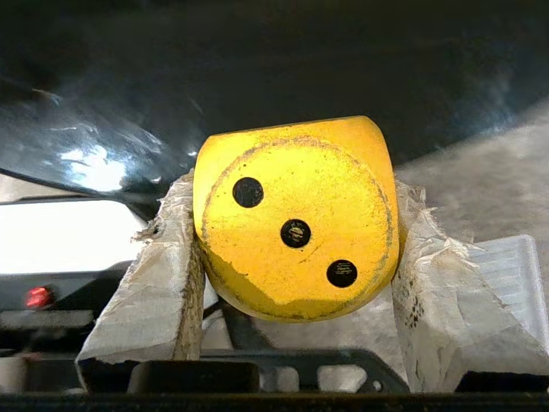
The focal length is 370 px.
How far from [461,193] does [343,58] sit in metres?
0.495

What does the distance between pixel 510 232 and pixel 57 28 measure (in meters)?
0.721

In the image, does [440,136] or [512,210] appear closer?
[440,136]

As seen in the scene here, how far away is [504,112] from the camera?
10.20 inches

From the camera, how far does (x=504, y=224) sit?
0.658 meters

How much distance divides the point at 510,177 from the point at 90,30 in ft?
2.235

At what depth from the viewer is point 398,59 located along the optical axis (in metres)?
0.261

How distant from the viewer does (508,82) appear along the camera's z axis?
25.7cm

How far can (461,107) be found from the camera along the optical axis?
0.260 m

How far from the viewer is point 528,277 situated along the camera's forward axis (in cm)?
65.3

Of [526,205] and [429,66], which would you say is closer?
[429,66]

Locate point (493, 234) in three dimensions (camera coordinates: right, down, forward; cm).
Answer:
(38.7, 5.1, 65.9)

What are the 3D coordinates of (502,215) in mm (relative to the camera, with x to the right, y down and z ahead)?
(402, 17, 659)

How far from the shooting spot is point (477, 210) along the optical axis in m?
0.661

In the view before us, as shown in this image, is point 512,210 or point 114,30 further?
point 512,210

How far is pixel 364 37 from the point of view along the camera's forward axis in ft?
0.857

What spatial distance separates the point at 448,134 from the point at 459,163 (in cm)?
45.3

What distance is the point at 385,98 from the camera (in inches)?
10.49

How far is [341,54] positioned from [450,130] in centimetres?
9.4

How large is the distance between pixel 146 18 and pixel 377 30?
0.552 ft

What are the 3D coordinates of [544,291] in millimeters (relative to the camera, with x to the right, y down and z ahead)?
(473, 151, 655)
